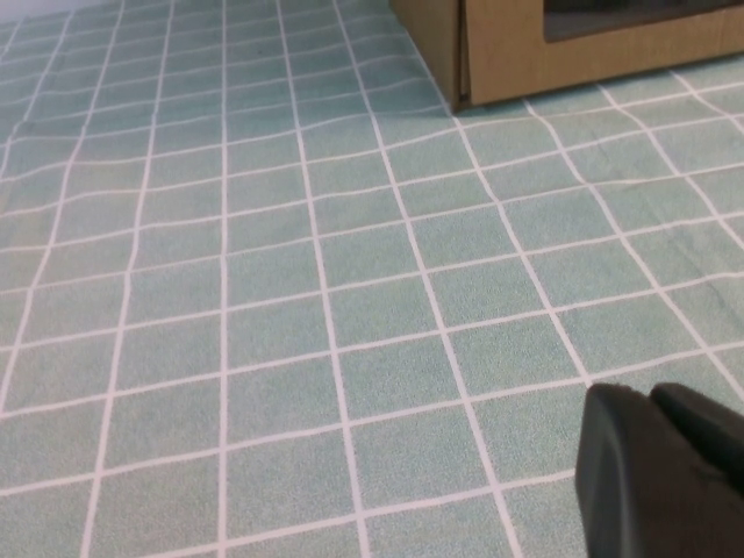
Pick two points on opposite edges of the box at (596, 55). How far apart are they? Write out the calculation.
True span ≈ 18.7 cm
Opposite edges: (422, 55), (723, 55)
Span in pixels = 723 - 422 = 301 px
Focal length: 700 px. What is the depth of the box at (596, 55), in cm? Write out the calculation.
Depth = focal length × true span / span in pixels = 700 × 18.7 / 301 = 43.5 cm
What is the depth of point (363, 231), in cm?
36.0
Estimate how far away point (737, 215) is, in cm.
33.6
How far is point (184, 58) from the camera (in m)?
0.546
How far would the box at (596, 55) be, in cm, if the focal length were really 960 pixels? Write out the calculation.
Depth = focal length × true span / span in pixels = 960 × 18.7 / 301 = 59.6 cm
